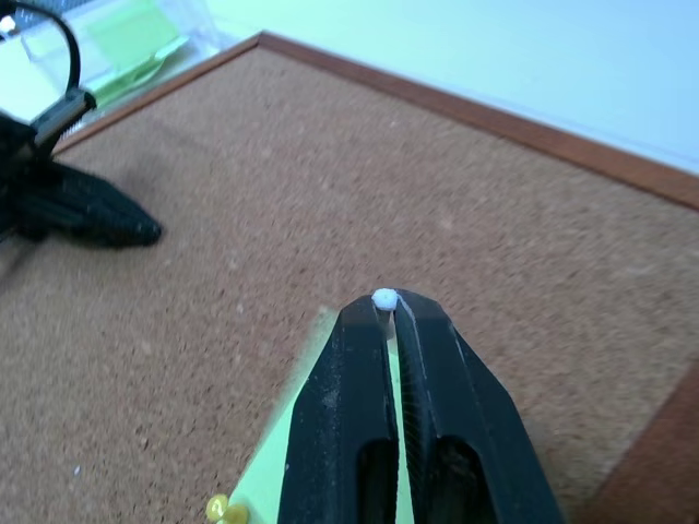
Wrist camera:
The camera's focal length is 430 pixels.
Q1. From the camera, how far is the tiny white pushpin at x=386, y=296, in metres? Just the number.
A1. 0.097

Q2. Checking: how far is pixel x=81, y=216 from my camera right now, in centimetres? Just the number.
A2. 20.8

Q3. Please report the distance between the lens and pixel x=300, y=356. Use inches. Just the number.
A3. 6.2

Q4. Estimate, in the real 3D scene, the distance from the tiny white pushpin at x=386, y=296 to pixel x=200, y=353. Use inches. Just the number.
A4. 3.9

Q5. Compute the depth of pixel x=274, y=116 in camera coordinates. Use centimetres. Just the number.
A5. 27.6

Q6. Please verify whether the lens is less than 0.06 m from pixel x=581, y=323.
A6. No.

